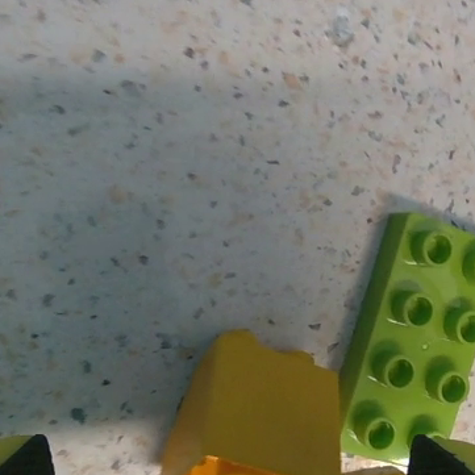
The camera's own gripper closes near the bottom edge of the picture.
### Lateral offset, tool tip to the green brick at <421, 328>? I need it in inches.
Should be 2 in to the right.

